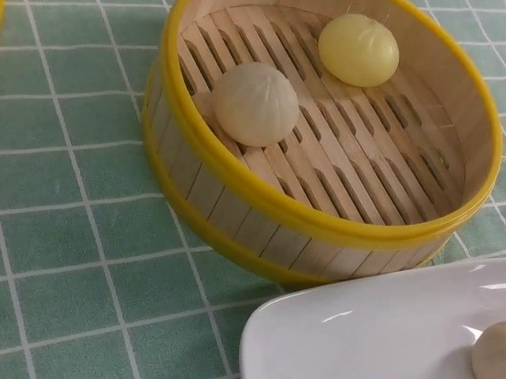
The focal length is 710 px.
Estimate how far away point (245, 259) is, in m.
0.412
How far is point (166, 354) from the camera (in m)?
0.375
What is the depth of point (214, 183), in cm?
38.1
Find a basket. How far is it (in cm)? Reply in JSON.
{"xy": [399, 154], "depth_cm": 47.6}
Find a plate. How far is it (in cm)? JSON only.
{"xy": [343, 339], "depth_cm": 40.8}
